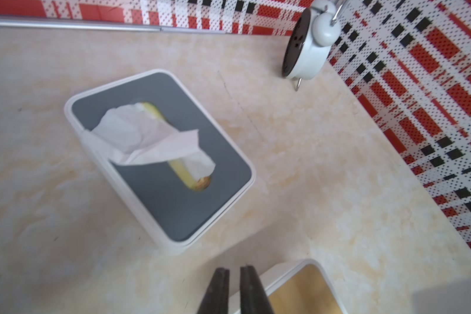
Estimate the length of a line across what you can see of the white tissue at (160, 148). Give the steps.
Actual span ≈ 11.4 cm
Opposite edges: (100, 121), (212, 172)
Apparent span = √((212 − 100)² + (172 − 121)²) = 123 px
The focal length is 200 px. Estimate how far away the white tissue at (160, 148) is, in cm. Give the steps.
Depth = focal length × actual span ÷ apparent span = 200 × 11.4 ÷ 123 = 18.5 cm
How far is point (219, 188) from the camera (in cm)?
20.9
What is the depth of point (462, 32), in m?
0.393
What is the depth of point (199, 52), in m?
0.382
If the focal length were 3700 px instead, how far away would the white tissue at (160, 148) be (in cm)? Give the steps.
Depth = focal length × actual span ÷ apparent span = 3700 × 11.4 ÷ 123 = 342.9 cm
